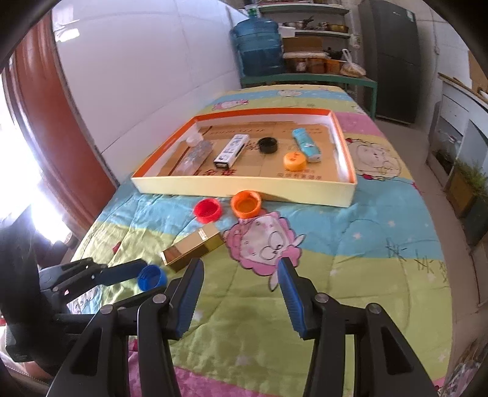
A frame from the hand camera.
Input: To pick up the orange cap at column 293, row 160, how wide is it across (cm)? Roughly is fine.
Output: 3 centimeters
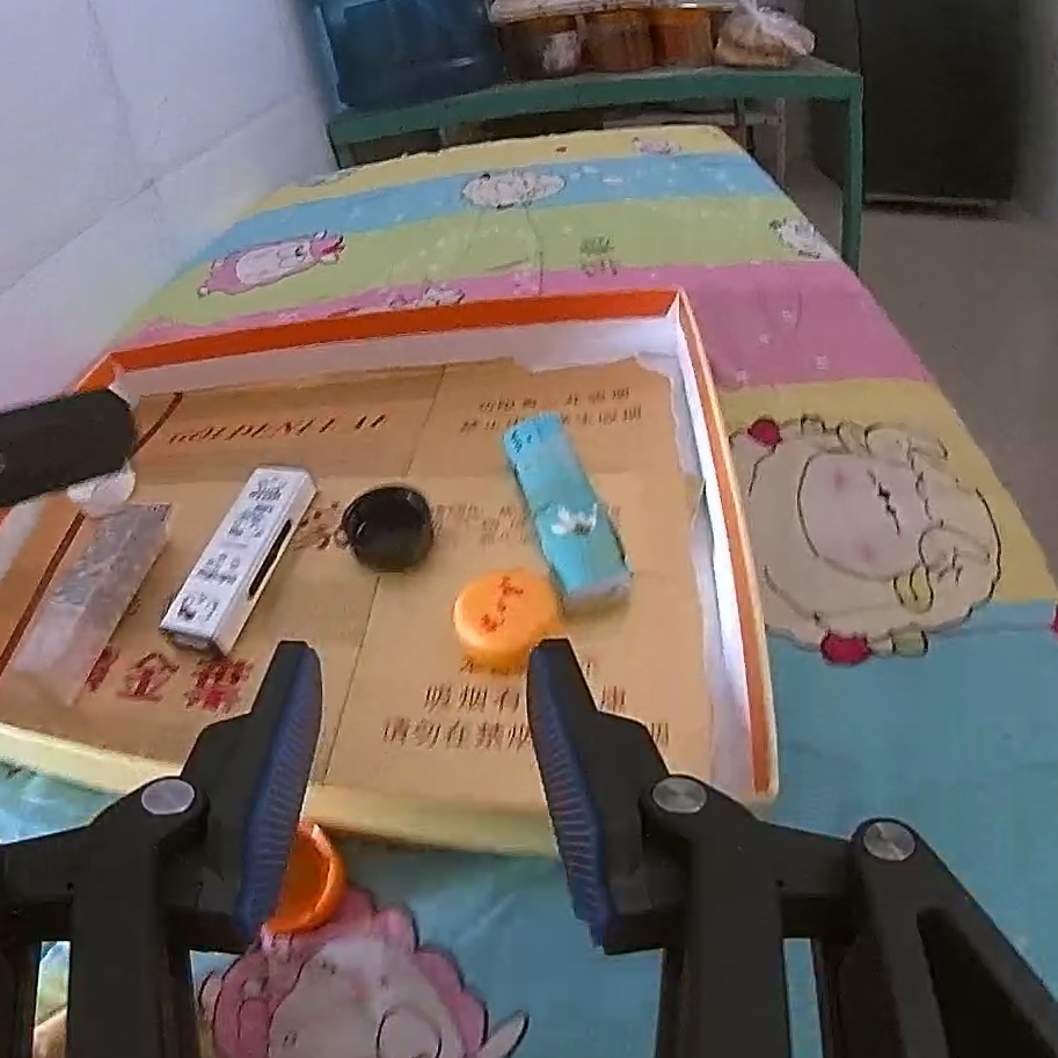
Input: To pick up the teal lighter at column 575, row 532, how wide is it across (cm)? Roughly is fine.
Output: 2 centimeters
